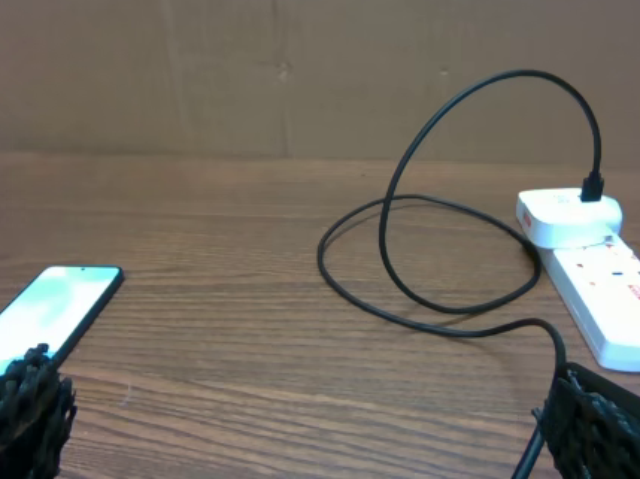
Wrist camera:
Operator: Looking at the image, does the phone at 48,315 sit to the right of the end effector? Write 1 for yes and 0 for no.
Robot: 0
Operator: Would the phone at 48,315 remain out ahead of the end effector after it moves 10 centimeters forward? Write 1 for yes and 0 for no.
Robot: 1
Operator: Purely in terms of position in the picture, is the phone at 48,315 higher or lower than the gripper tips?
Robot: higher
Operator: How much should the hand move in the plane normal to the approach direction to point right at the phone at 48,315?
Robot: 20.8 centimeters to the left and 15.9 centimeters down
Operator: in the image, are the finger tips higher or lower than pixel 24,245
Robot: lower
